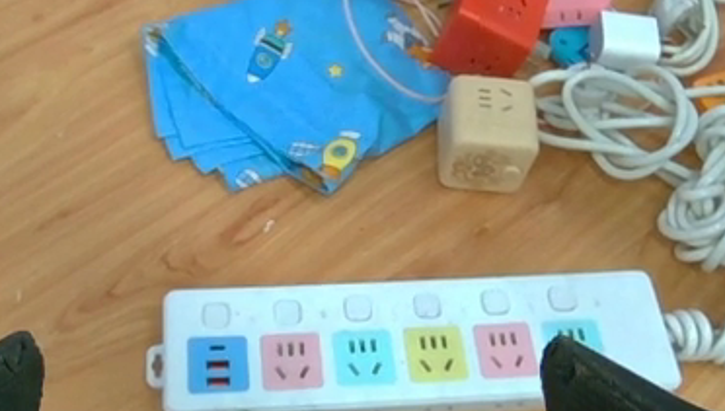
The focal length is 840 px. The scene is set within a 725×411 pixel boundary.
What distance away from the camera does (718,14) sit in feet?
2.342

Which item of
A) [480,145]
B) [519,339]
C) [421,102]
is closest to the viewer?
[519,339]

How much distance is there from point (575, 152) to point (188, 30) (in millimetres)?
293

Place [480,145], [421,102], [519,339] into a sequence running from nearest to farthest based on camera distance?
1. [519,339]
2. [480,145]
3. [421,102]

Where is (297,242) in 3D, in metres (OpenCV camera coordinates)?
(-0.044, 0.025, 0.555)

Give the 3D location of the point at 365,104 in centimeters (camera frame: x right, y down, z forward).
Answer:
(0.1, -7.0, 59.1)

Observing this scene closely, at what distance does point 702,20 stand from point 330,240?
0.345m

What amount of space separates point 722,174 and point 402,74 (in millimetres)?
221

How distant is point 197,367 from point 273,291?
0.065 meters

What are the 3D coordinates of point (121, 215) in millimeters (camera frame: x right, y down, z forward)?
(-161, 7, 548)

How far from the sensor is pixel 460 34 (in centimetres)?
60.3

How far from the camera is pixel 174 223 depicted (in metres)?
0.550

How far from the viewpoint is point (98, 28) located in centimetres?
63.0

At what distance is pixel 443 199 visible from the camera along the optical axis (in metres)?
0.587

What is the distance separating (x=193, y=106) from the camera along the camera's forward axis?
58.7cm

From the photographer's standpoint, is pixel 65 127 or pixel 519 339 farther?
pixel 65 127

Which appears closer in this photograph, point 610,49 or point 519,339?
point 519,339

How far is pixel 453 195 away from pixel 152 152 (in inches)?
8.26

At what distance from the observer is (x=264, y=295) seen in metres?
0.497

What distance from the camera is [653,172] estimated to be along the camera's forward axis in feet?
1.881

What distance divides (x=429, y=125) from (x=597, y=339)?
197 mm

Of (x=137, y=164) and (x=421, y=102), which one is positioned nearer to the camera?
(x=137, y=164)

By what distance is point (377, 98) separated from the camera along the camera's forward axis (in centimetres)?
59.7
